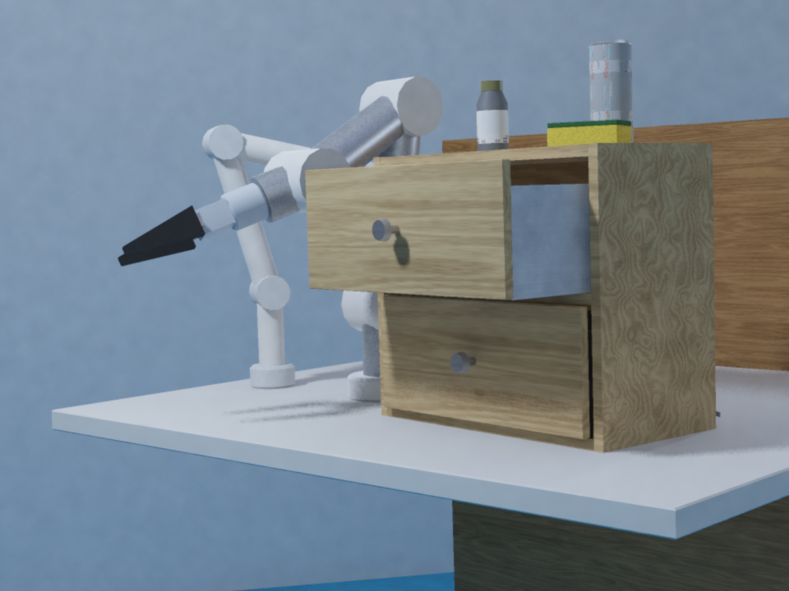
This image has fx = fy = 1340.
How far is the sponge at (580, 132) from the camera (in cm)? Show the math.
Physical size ~ 10.0 cm
Endpoints: (548, 134), (630, 130)
Size in the image = sqrt((630 - 548)**2 + (134 - 130)**2) = 82 px
Distance = focal length * physical size / size in the image = 1340 * 10.0 / 82 = 163.4 cm
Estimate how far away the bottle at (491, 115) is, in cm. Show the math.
Physical size ~ 4.1 cm
Endpoints: (477, 115), (507, 115)
Size in the image = 507 - 477 = 30 px
Distance = focal length * physical size / size in the image = 1340 * 4.1 / 30 = 183.1 cm
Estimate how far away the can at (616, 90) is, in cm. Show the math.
Physical size ~ 5.2 cm
Endpoints: (590, 91), (632, 90)
Size in the image = sqrt((632 - 590)**2 + (91 - 90)**2) = 42 px
Distance = focal length * physical size / size in the image = 1340 * 5.2 / 42 = 165.9 cm
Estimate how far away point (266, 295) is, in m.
2.10
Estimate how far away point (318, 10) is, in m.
4.18
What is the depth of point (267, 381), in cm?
211.0
